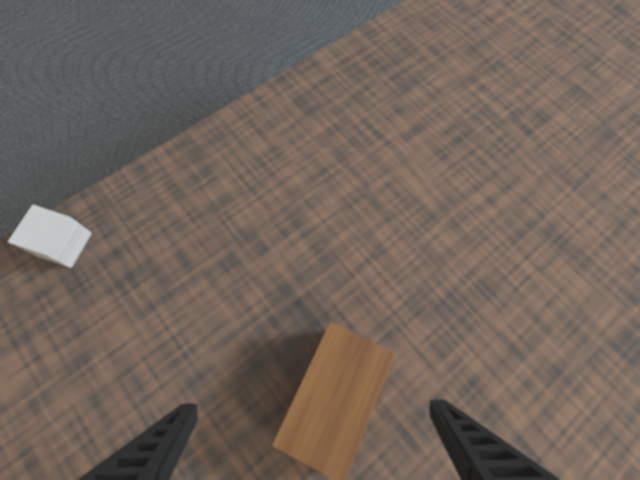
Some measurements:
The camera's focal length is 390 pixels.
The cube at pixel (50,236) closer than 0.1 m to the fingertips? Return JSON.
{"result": false}
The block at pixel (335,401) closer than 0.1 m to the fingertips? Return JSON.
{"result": true}
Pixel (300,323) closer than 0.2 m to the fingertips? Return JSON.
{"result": true}
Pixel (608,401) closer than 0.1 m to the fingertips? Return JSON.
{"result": false}
